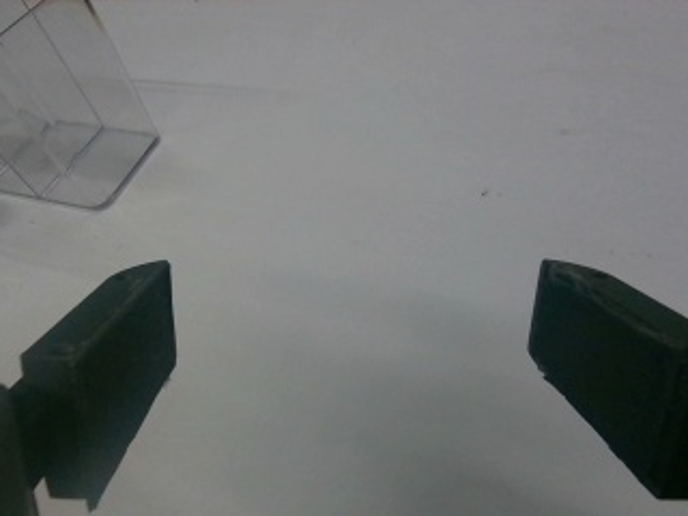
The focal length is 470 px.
Is it pixel [637, 416] or pixel [499, 452] that's farther from the camera? Of pixel [637, 416] and pixel [499, 452], the more remote from the camera is pixel [499, 452].
Which one is more distant from the lens: pixel [478, 250] or pixel [553, 377]? Ranking pixel [478, 250] and pixel [553, 377] by depth, the farther comes out as pixel [478, 250].
Give me the range from the camera to pixel [495, 54]. I need it in m. Along the camera's viewing axis, pixel [495, 54] is 0.261 m out.
what is distance of pixel [600, 256] to the camera
I need it in m. Pixel [600, 256] is at a depth of 0.179 m.
Check whether the distance from the camera to pixel [80, 287] is below 0.14 m. (Y/N) N.
Could you work out the distance between pixel [495, 54] and pixel [637, 416], in m? The direct distance between pixel [495, 54] and pixel [637, 416] works out to 0.234 m.
